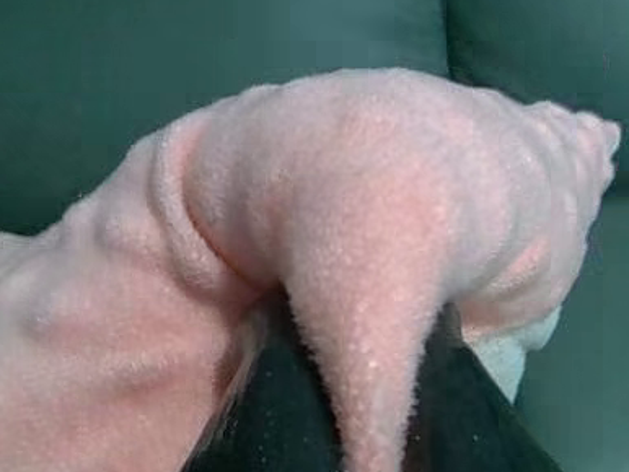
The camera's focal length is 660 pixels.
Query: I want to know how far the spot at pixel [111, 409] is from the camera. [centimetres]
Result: 10.4 cm
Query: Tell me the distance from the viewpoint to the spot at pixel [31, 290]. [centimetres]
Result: 12.6 cm
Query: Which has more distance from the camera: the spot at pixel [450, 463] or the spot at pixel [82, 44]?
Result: the spot at pixel [82, 44]
